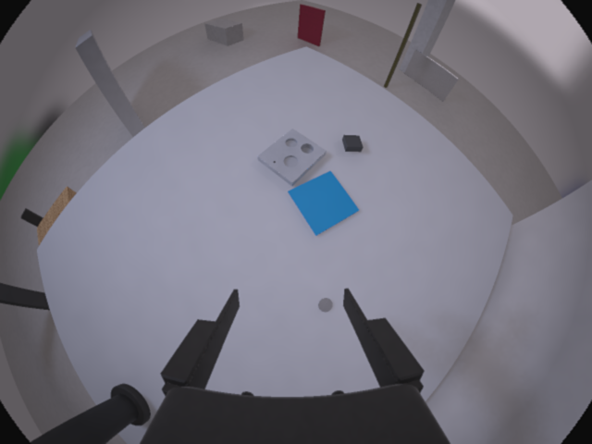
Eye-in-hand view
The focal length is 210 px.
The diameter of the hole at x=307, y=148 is 1.0 inches.
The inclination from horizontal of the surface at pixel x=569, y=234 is 90 degrees.
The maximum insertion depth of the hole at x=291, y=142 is 0.3 inches.
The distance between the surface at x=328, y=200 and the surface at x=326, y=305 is 7.0 inches.
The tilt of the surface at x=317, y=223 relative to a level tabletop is 0 degrees.
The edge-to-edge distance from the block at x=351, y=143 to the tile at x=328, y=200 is 2.5 inches.
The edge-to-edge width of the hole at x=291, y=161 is 1.1 inches.
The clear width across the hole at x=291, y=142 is 0.9 inches.
